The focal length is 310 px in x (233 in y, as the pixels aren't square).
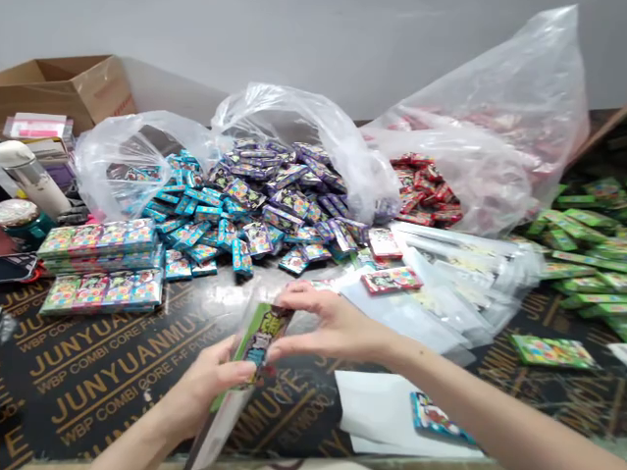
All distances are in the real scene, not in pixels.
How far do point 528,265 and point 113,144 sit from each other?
0.806 metres

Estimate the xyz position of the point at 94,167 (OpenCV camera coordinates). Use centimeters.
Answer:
(-39.7, -16.3, 46.9)

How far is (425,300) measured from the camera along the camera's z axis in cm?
59.3

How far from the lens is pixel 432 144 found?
24.72 inches

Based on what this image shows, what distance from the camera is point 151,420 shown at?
0.826 feet

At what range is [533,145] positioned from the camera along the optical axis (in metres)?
0.777

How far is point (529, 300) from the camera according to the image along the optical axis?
66.1 cm

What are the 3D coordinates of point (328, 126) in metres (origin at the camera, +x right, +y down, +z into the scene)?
(0.025, -0.293, 0.633)

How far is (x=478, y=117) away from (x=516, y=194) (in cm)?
32.0

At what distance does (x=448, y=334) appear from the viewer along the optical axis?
55.5 centimetres

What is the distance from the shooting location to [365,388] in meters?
0.458

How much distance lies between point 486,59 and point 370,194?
47.7 cm

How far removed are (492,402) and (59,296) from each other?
0.557 m

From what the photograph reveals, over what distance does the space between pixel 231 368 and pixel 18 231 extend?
544 millimetres

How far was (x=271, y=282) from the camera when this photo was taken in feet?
1.889

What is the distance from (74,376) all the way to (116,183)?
416 millimetres

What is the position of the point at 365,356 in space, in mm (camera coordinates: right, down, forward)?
(37, 133, 295)

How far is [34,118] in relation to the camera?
0.555 meters
